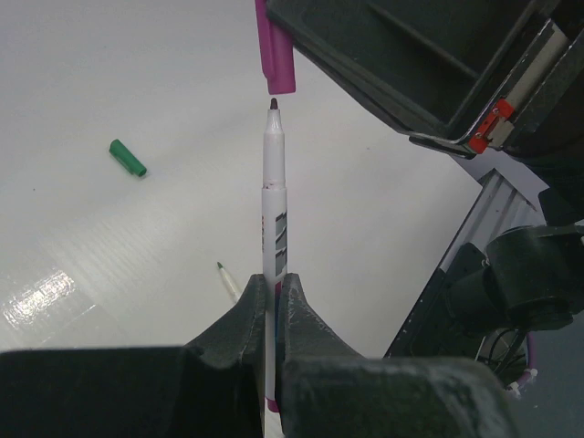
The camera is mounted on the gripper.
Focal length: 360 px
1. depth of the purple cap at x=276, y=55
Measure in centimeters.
Roughly 12.8 centimeters from the viewpoint.
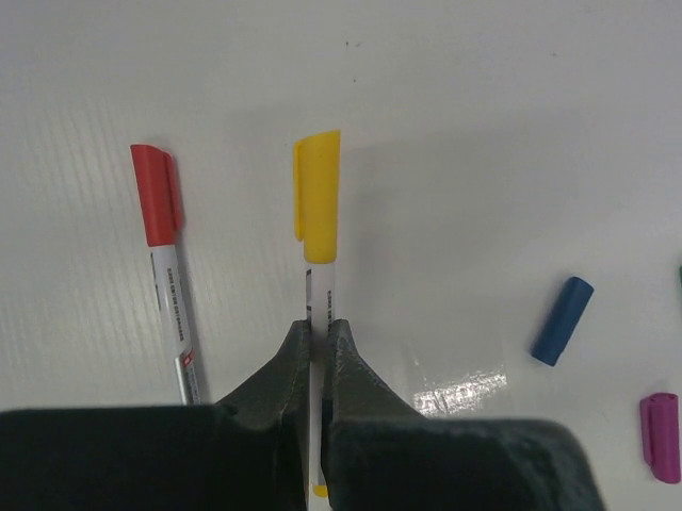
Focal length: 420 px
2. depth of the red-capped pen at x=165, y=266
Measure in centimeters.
Roughly 17.0 centimeters from the viewpoint.
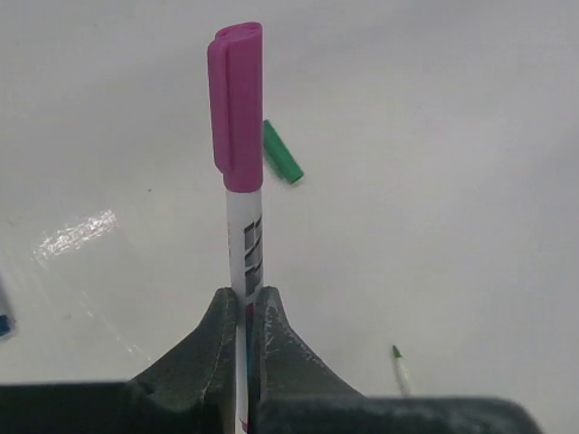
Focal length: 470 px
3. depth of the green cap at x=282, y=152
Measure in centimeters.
Roughly 28.4 centimeters from the viewpoint.
